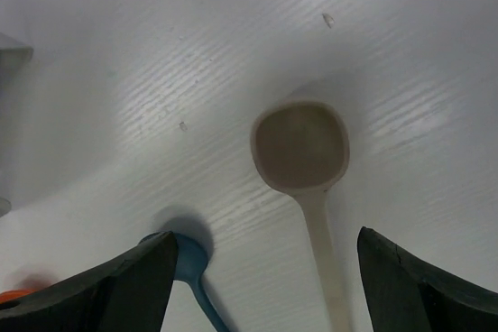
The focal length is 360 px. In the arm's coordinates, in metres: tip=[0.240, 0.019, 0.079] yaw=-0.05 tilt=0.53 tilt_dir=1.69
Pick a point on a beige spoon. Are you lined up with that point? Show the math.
Beige spoon: pixel (300, 152)
Going straight down, the gripper lands at: (281, 188)
Error right in the image ≈ 0.012 m
Error up in the image ≈ 0.027 m
Image right, in the arm's axes = (cos(yaw), sin(yaw)) = (cos(-0.05), sin(-0.05)) = (0.999, -0.050)
Image up, in the arm's axes = (-sin(yaw), cos(yaw)) = (0.050, 0.999)
Move = error right × image right + error up × image up = 0.012 × (0.999, -0.050) + 0.027 × (0.050, 0.999) = (0.013, 0.026) m
Target = tip + move = (0.240, 0.019) + (0.013, 0.026) = (0.253, 0.045) m
Distance to move = √(0.013² + 0.026²) = 0.029 m
Lined up (within 0.02 m)? 0.029 ≥ 0.02, so no
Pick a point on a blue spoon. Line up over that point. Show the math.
Blue spoon: pixel (192, 260)
Going straight down, the gripper lands at: (281, 188)
Error right in the image ≈ -0.055 m
Error up in the image ≈ -0.047 m
Image right, in the arm's axes = (cos(yaw), sin(yaw)) = (cos(-0.05), sin(-0.05)) = (0.999, -0.050)
Image up, in the arm's axes = (-sin(yaw), cos(yaw)) = (0.050, 0.999)
Move = error right × image right + error up × image up = -0.055 × (0.999, -0.050) + (-0.047) × (0.050, 0.999) = (-0.057, -0.044) m
Target = tip + move = (0.240, 0.019) + (-0.057, -0.044) = (0.183, -0.025) m
Distance to move = √((-0.057)² + (-0.044)²) = 0.072 m
Lined up before moving (within 0.02 m)? 0.072 ≥ 0.02, so no
